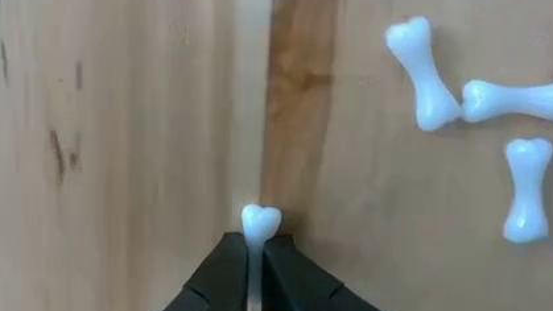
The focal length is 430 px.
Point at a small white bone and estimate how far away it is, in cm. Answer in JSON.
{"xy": [438, 111], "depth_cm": 9.3}
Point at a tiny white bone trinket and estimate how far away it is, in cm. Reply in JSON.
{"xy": [529, 152], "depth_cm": 9.4}
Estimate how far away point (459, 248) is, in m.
0.101
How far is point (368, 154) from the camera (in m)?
0.098
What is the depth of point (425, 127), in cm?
9.5
